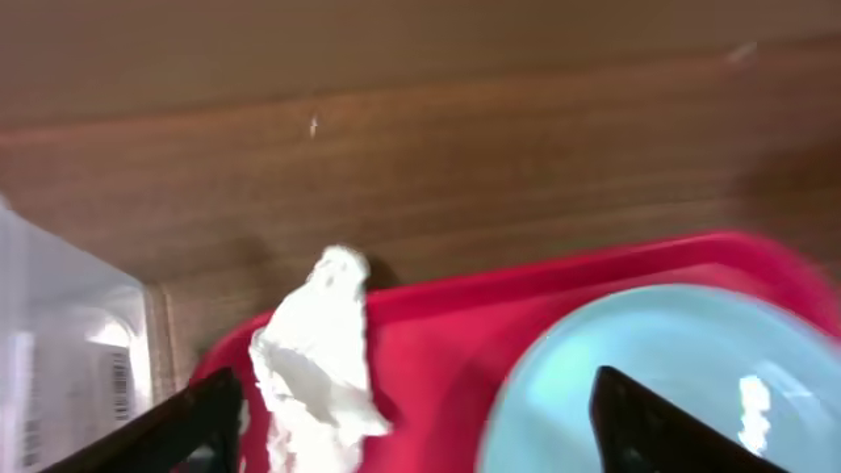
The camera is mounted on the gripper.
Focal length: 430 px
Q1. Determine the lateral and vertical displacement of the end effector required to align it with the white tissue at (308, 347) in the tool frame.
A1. left by 4.8cm / down by 5.0cm

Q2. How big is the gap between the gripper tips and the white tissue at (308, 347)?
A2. 10.0cm

